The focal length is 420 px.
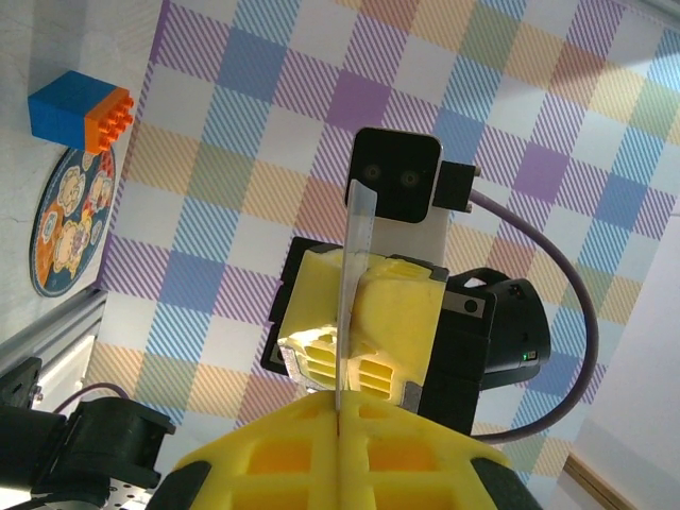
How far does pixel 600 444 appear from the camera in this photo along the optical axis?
151.0 centimetres

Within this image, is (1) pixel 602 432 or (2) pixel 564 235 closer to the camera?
(2) pixel 564 235

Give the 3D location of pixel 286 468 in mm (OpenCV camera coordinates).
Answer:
(-8, 36, 71)

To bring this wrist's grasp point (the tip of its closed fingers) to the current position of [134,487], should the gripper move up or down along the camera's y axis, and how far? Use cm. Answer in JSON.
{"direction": "down", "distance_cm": 15.1}

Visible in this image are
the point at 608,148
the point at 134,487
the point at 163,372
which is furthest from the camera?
the point at 608,148

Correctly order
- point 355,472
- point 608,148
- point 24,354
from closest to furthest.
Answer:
point 355,472 < point 24,354 < point 608,148

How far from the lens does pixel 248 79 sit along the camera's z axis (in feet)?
2.091

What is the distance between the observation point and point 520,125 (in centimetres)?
72.7

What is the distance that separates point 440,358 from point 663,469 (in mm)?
1642

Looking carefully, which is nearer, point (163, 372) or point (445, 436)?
point (445, 436)

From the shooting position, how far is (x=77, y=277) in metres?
0.496

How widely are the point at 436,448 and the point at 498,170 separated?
746 mm

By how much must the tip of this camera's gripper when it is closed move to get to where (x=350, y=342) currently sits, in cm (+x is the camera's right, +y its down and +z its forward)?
(0.4, -1.1, 2.5)

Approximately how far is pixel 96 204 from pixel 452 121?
553mm

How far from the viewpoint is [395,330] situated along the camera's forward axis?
0.393 ft

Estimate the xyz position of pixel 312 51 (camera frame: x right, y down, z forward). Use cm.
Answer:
(-3.3, -31.9, 64.7)

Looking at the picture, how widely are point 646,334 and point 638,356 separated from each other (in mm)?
84

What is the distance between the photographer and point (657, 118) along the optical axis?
771 millimetres

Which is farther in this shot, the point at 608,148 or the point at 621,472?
the point at 621,472

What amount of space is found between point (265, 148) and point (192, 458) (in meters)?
0.636

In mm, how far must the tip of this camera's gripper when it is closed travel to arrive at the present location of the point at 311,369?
56

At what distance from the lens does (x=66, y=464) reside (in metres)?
0.323

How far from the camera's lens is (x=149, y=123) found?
623 millimetres

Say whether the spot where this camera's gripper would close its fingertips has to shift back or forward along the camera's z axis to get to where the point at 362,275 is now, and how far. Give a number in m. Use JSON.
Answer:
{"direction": "forward", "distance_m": 0.028}

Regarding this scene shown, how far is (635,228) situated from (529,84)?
361 millimetres

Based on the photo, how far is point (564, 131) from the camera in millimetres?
743

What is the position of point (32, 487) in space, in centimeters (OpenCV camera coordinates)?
(-23.7, 18.1, 32.5)
